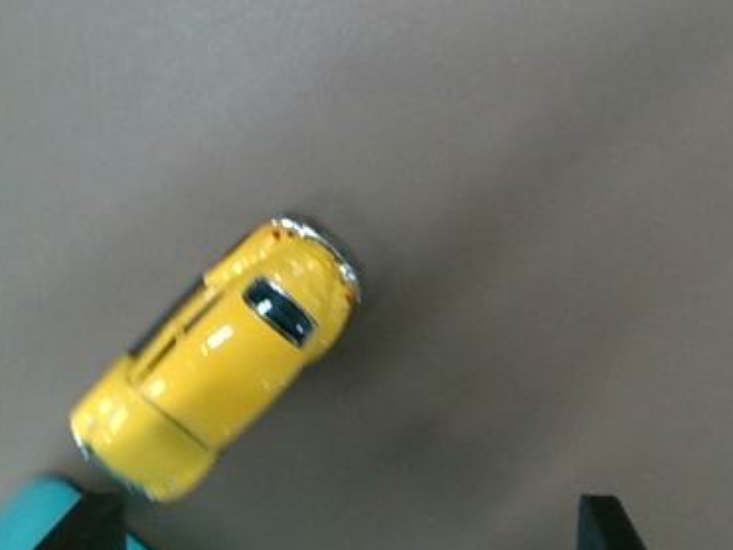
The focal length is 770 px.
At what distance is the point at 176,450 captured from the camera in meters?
0.250

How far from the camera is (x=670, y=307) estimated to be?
0.935 feet

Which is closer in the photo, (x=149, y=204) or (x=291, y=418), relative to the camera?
(x=149, y=204)

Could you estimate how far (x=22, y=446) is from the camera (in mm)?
281

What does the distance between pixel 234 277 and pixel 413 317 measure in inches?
2.70

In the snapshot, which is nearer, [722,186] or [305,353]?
[305,353]

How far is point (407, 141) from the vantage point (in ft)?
0.857

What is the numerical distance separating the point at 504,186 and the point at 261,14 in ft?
0.332

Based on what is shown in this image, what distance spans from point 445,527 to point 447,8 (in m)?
0.194

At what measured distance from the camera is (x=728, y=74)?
263mm

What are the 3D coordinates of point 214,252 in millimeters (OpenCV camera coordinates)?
(-52, -8, 267)

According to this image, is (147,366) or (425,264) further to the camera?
(425,264)

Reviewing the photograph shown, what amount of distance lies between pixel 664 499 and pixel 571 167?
0.465 ft

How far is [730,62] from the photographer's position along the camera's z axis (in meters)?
0.262

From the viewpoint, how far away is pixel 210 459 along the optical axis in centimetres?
25.7

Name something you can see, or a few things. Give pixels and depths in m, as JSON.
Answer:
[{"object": "car", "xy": [220, 363], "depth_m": 0.241}]

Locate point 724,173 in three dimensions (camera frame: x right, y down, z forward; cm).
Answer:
(13.1, -3.7, 27.2)

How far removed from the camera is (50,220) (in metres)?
0.260
